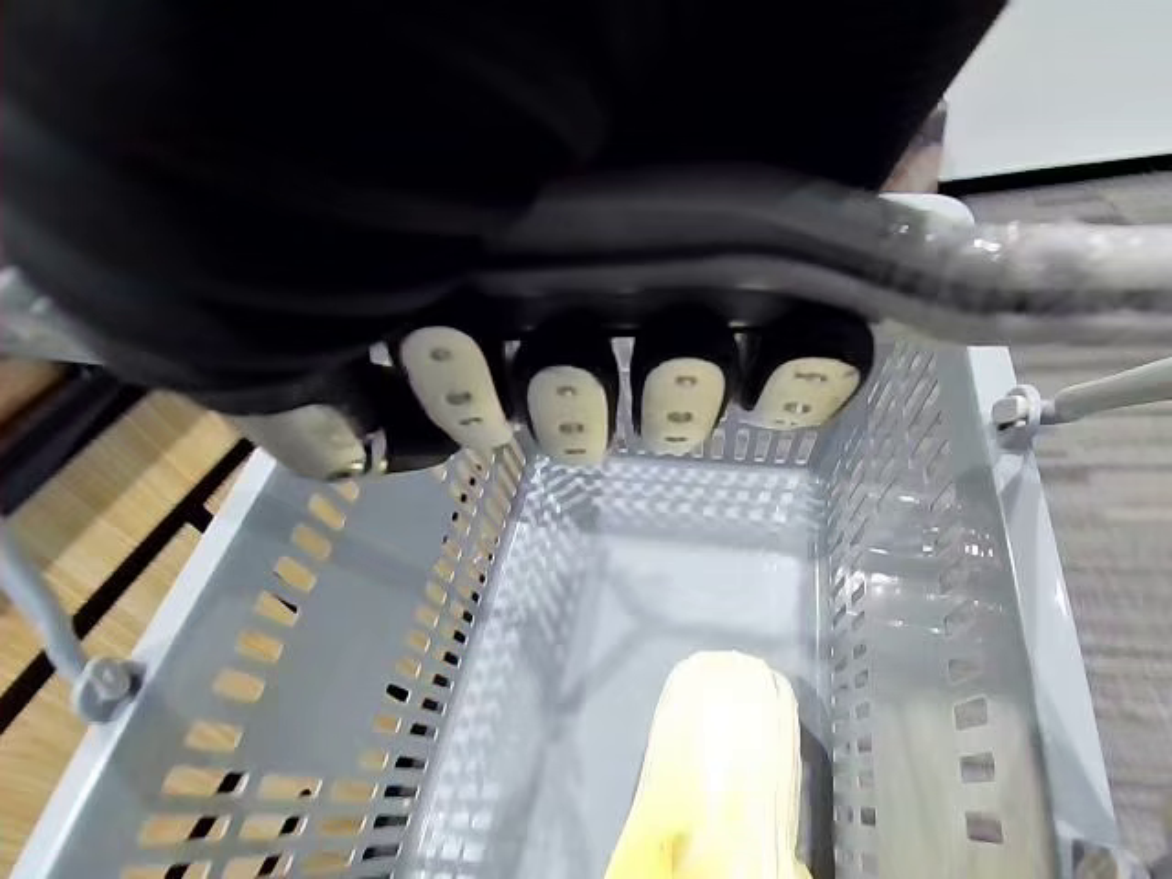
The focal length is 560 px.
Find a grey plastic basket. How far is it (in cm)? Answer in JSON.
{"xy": [405, 669], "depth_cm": 28.7}
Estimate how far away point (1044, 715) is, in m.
0.117
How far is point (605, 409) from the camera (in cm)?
8.8
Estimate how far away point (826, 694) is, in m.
0.275
